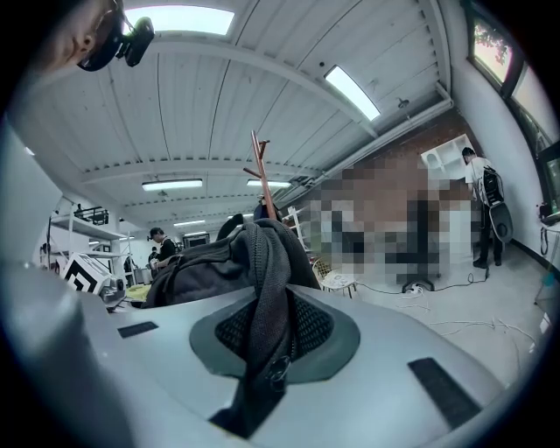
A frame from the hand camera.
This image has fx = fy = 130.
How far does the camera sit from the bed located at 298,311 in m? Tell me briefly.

I can't tell, because I don't see any bed.

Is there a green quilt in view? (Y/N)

N

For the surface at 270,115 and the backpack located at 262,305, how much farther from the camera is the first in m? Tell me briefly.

The range offset of the surface at 270,115 beyond the backpack located at 262,305 is 1.59 metres.

